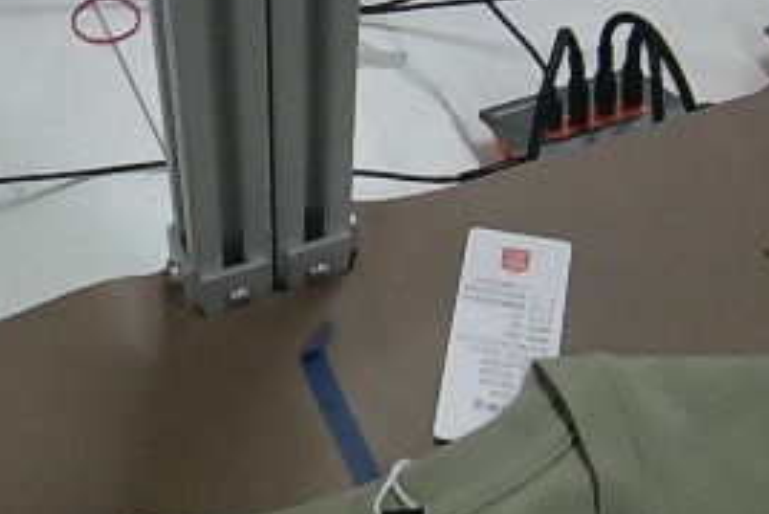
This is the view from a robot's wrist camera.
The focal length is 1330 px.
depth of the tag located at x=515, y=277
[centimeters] It's 51.4 cm away.
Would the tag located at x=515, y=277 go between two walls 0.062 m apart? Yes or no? Yes.
